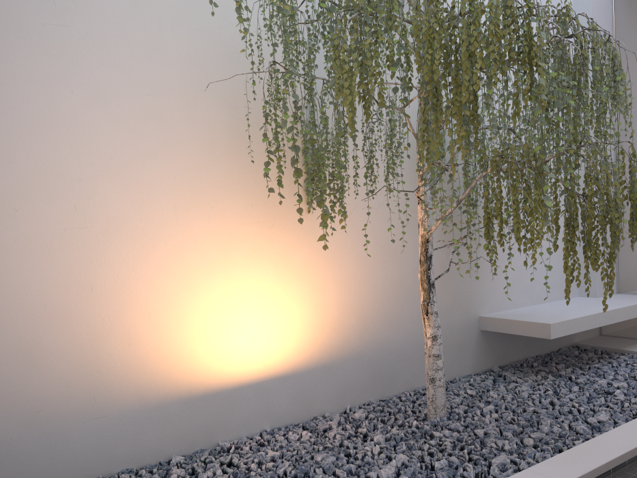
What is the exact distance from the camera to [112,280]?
3002 mm

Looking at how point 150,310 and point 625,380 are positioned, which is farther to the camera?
point 625,380

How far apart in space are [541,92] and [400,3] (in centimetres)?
78

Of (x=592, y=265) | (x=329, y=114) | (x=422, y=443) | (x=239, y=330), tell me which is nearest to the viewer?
(x=592, y=265)

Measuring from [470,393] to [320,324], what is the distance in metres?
1.05

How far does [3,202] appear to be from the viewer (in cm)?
284

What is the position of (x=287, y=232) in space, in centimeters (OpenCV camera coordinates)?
(-17, -3, 338)

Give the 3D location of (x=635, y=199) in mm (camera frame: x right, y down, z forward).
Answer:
(1399, -191, 2362)

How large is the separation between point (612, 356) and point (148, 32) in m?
3.65

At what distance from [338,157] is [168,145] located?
978 mm

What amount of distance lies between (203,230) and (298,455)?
4.07 feet

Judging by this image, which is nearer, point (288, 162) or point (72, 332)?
point (72, 332)

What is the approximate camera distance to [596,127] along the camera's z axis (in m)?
2.99

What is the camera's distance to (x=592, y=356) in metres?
4.03

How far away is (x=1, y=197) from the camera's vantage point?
112 inches

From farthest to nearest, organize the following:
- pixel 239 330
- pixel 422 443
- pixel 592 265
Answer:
pixel 239 330, pixel 422 443, pixel 592 265

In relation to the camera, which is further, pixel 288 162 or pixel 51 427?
pixel 288 162

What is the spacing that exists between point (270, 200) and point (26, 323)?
1219mm

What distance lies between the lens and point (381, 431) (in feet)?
9.87

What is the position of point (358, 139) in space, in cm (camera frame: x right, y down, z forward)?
(23, -60, 360)

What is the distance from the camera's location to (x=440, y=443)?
273 cm

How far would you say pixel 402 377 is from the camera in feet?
12.1

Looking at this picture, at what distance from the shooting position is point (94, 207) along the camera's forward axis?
2.98 m
